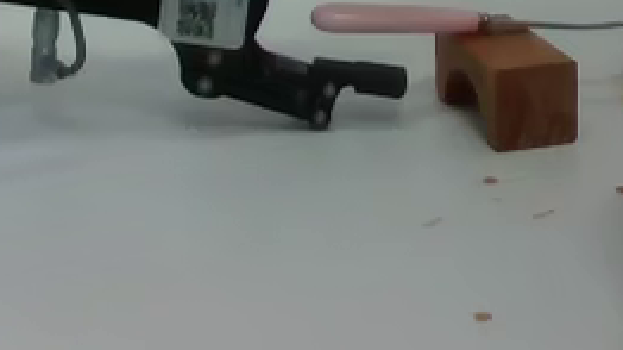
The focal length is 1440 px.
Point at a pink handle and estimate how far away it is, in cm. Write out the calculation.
Pixel: (336, 17)
Edges: (312, 17), (481, 21)
Apparent size = √((481 - 312)² + (21 - 17)²) = 169 px
Actual size ≈ 6.0 cm
Distance = focal length · actual size / apparent size = 1440 · 6.0 / 169 = 51.1 cm
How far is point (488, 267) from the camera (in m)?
0.401
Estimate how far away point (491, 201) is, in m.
0.445
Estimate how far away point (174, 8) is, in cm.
48.9
